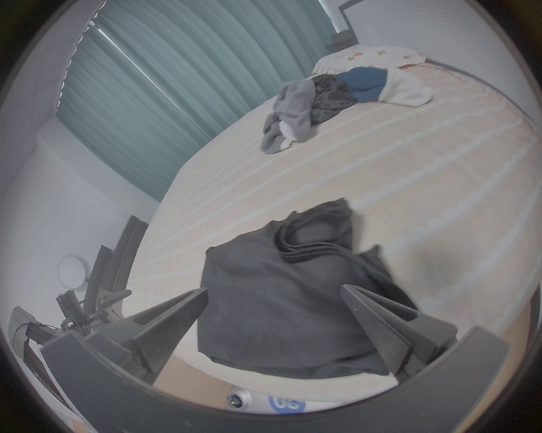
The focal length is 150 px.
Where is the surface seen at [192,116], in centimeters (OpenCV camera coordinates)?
(-82.9, -106.4, 125.4)

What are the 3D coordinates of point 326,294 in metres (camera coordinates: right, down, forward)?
(0.061, 0.084, 0.141)

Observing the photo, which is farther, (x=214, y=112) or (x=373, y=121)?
(x=214, y=112)

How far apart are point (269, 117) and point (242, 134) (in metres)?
0.34

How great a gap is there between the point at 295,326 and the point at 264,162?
0.38 meters

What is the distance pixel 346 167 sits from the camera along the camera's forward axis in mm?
234

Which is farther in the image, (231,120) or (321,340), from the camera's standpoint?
(231,120)

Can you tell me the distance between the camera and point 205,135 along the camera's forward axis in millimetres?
1450

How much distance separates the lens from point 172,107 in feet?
3.70

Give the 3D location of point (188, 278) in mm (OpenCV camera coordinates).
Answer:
(-201, 150, 315)

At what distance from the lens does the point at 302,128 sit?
312 mm

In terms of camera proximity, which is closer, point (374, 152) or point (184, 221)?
point (374, 152)

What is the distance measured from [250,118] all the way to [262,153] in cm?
63.1

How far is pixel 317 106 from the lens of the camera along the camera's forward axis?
34.2 centimetres

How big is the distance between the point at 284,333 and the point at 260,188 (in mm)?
285

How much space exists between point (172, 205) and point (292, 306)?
846mm

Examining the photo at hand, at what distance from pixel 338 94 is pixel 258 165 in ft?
1.04

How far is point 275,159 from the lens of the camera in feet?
1.22

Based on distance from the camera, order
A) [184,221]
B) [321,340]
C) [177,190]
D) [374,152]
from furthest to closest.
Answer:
[177,190] > [184,221] > [374,152] > [321,340]

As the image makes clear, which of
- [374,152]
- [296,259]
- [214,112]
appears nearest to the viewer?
[296,259]

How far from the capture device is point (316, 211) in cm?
20.5

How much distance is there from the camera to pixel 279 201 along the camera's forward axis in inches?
11.08

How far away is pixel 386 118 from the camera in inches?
9.30
